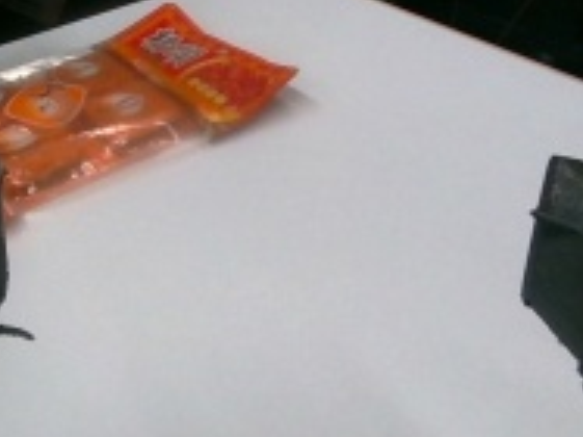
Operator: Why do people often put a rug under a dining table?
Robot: To protect the floor
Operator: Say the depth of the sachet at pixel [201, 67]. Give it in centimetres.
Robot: 53.4
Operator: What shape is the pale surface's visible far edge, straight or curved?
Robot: The far edge looks straight.
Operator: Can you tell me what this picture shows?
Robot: A shiny orange and red packet with a clear section lies on a plain white surface, with dark gripper parts at the left and right edges.
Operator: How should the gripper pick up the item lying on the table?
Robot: Gently, without squeezing too hard
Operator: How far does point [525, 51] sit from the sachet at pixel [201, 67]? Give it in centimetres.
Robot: 137.6
